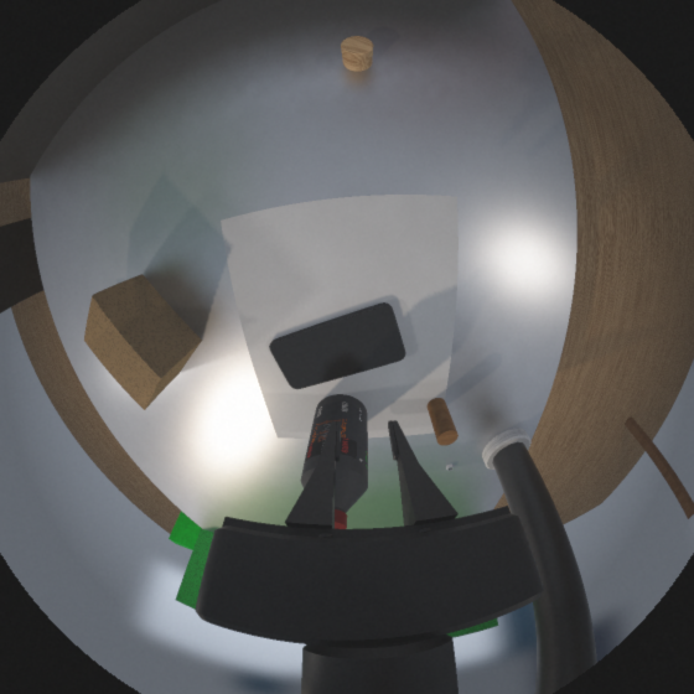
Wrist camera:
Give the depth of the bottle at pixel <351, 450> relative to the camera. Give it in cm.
Roughly 23.3 centimeters from the viewpoint.
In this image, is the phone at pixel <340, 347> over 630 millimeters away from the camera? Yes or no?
No
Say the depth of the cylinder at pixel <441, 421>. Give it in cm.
The depth is 26.7 centimeters.
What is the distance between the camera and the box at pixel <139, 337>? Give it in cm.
That's 20.3 centimeters.
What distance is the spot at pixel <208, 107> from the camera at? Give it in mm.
152 millimeters from the camera.
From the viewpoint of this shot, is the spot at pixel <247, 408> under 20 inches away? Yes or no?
Yes
